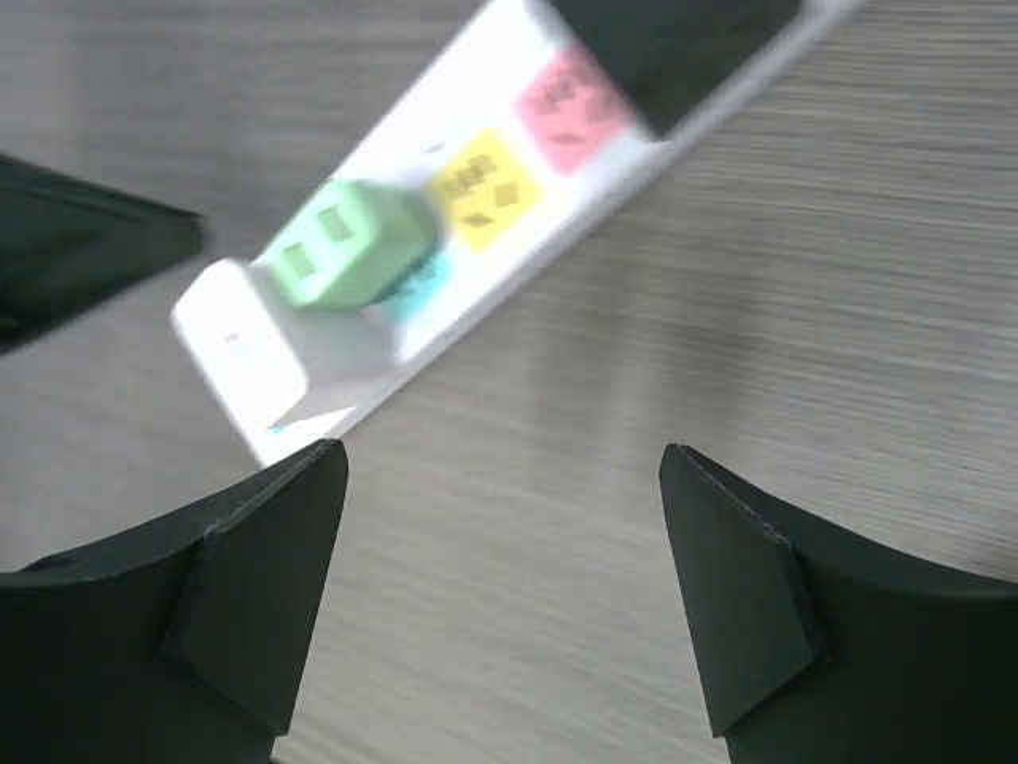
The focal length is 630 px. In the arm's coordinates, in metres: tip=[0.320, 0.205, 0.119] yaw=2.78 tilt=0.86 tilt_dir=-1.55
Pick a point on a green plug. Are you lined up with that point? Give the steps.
Green plug: pixel (342, 242)
Where the gripper would land if lowered straight down: (611, 404)
Offset right in the picture ≈ -0.065 m
Offset up in the picture ≈ 0.057 m
Picture right, in the arm's axes = (cos(yaw), sin(yaw)) = (cos(2.78), sin(2.78)) = (-0.935, 0.354)
Picture up, in the arm's axes = (-sin(yaw), cos(yaw)) = (-0.354, -0.935)
Move = offset right × picture right + offset up × picture up = -0.065 × (-0.935, 0.354) + 0.057 × (-0.354, -0.935) = (0.041, -0.076) m
Goal = tip + move = (0.320, 0.205) + (0.041, -0.076) = (0.361, 0.129) m
Length of the move = √(0.041² + (-0.076)²) = 0.086 m
Lined up (within 0.02 m)? 0.086 ≥ 0.02, so no
